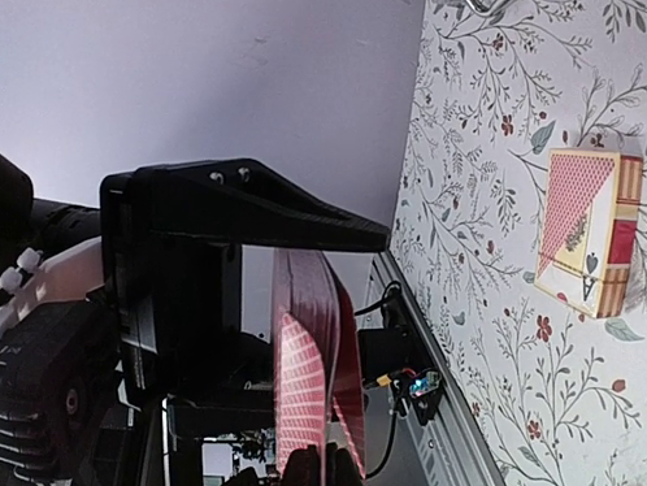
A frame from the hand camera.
Q1. Work out how far the spot at [74, 78] is from the camera's viewpoint. No need to be exact.
A1. approximately 0.52m

Q2. From where the camera stands, is the spot at [507, 429] or the spot at [147, 117] closer?
A2. the spot at [507, 429]

Q3. Between the spot at [447, 426] and the spot at [22, 77], which is nearer the lens?
A3. the spot at [447, 426]

Q4. What's the z-distance of the spot at [256, 408] from the camera? No need to be exact.
A4. approximately 0.16m

Q5. Say the depth of the spot at [129, 415]. No need to be exact.
A5. approximately 0.83m

Q6. Quick check: how far is the spot at [507, 429] from the spot at [447, 426]? No need to be exact.
A6. approximately 0.12m

Q7. how far apart the spot at [74, 78] and the spot at [22, 77]
No need to be exact.
A7. approximately 0.09m

Q8. Taking depth into account, what's the distance between the spot at [256, 408] and the spot at [147, 117]? No need to be exact.
A8. approximately 0.53m

